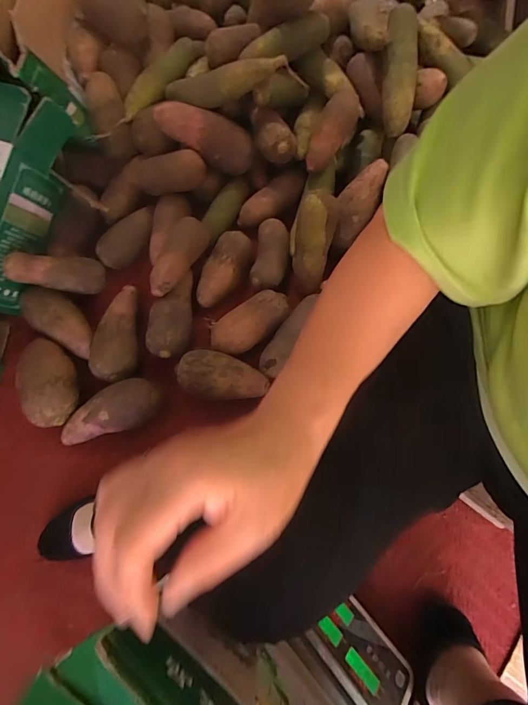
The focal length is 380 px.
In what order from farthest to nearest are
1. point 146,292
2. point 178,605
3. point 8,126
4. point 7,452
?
point 146,292, point 7,452, point 8,126, point 178,605

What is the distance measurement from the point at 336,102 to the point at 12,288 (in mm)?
667

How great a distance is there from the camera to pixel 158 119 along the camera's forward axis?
0.663m

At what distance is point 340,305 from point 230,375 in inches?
15.52

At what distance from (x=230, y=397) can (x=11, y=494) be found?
42.1 centimetres

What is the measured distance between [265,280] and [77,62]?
583mm

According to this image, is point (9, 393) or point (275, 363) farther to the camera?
point (9, 393)

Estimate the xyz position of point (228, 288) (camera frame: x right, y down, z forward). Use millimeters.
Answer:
(-67, -121, 715)

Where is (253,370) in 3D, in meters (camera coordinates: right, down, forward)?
(-0.017, 0.031, 0.654)

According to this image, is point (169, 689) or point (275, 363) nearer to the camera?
point (169, 689)

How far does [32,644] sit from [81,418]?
14.86 inches

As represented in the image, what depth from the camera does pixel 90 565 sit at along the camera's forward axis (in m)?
0.602

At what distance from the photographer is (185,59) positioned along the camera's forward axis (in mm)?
709

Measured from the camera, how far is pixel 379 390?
1.156ft

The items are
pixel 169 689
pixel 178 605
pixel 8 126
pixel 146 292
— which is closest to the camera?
pixel 178 605

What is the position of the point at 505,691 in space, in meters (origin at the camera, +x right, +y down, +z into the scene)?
(0.268, 0.377, 0.421)

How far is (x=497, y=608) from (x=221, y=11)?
1.243 meters

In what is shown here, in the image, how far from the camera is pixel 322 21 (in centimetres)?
66.2

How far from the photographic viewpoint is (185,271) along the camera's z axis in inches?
26.88

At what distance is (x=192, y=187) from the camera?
0.754 m

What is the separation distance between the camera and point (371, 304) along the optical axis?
0.262m

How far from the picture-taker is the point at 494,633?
1.893 ft

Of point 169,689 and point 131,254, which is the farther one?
point 131,254
